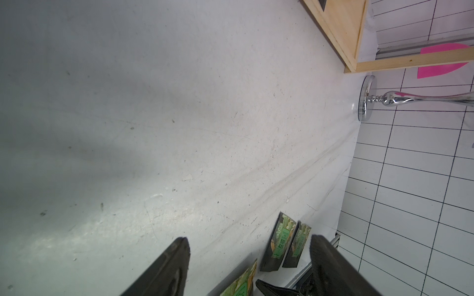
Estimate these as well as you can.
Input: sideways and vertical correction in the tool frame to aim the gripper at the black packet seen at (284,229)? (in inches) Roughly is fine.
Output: 3 to the right, 7 down
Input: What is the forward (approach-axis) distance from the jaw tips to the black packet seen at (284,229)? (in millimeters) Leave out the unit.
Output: 142
